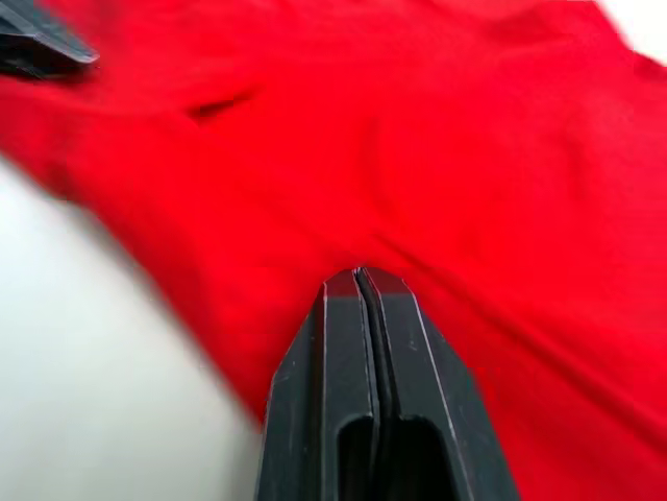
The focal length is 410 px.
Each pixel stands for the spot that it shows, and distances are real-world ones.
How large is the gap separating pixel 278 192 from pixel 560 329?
0.075m

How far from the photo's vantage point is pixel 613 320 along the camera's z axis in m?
0.092

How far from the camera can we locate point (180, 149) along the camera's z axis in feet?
0.382

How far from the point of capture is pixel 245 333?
0.089 metres

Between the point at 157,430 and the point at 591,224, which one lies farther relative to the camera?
the point at 591,224

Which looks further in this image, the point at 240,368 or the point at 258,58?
the point at 258,58

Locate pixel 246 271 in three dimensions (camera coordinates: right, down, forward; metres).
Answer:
(-0.020, 0.006, 0.096)

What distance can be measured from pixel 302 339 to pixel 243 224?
44mm

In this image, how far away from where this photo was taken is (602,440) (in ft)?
0.244

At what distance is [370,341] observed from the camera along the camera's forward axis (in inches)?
2.58

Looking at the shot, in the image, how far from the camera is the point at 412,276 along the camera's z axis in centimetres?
9.8

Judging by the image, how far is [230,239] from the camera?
0.101 meters

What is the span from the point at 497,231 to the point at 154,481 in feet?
0.324

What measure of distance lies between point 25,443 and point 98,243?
1.84 inches

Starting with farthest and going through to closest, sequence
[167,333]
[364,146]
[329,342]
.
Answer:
1. [364,146]
2. [167,333]
3. [329,342]

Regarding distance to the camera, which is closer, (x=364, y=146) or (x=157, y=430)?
(x=157, y=430)

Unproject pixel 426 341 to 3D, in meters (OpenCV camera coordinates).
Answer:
(0.015, 0.015, 0.066)

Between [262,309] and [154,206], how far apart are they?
0.129 feet

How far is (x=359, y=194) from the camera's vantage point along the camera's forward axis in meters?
0.115

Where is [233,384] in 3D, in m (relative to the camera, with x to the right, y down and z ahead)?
(-0.021, 0.029, 0.085)

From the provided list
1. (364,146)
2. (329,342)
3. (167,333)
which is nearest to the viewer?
(329,342)

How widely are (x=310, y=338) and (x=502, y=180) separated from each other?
3.39 inches

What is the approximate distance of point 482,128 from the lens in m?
0.141
